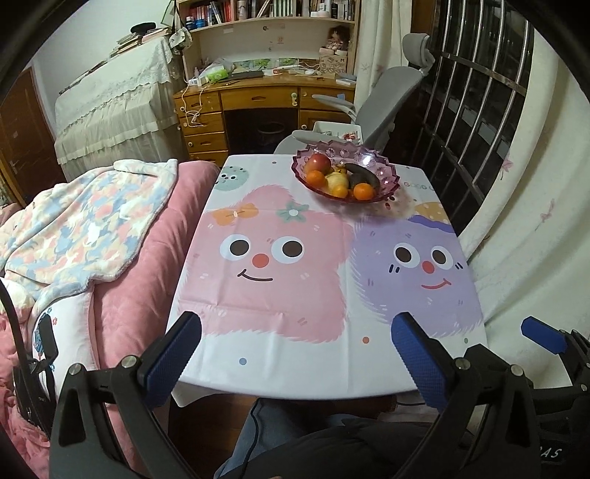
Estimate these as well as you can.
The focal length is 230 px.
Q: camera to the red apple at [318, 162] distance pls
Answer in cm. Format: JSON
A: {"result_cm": 50.8}
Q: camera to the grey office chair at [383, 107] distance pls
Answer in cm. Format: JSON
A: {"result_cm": 68.3}
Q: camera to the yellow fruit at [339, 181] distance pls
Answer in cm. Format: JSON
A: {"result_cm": 49.2}
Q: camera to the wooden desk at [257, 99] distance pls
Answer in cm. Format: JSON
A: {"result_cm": 114.4}
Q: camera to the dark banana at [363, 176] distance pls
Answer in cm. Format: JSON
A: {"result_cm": 52.3}
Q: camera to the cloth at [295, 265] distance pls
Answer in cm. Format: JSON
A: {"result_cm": 44.2}
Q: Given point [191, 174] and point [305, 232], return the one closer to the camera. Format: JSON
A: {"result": "point [305, 232]"}
